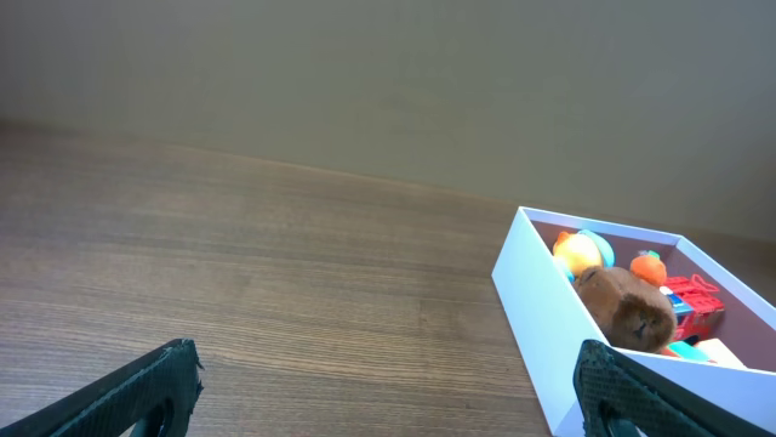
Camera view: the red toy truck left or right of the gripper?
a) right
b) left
a) right
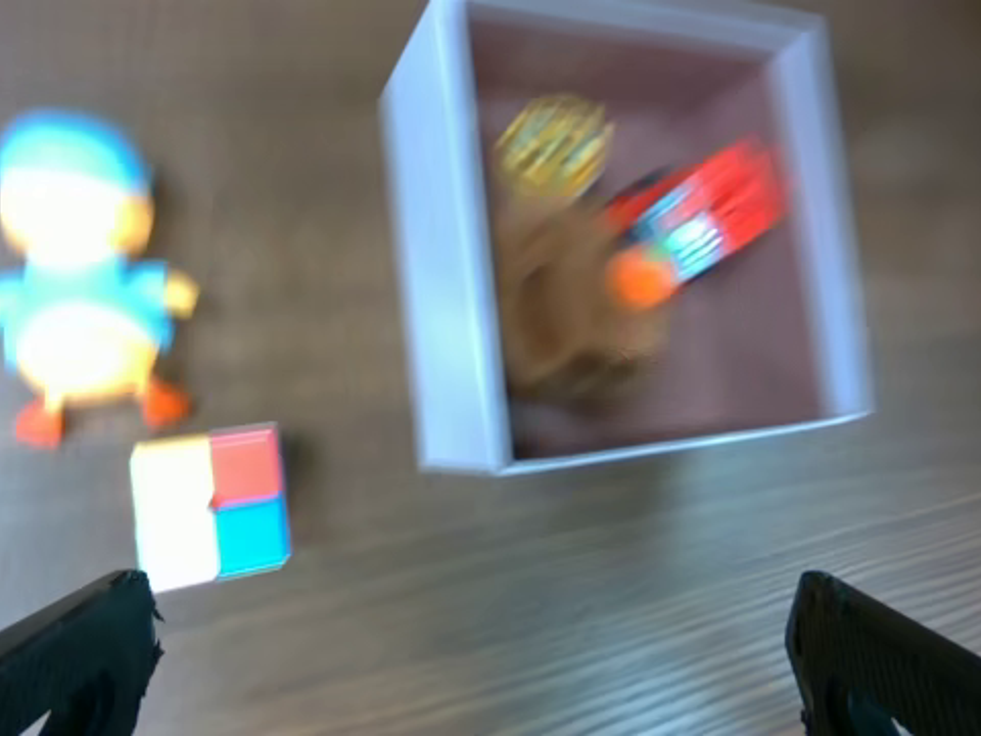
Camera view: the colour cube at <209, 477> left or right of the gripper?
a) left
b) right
a) left
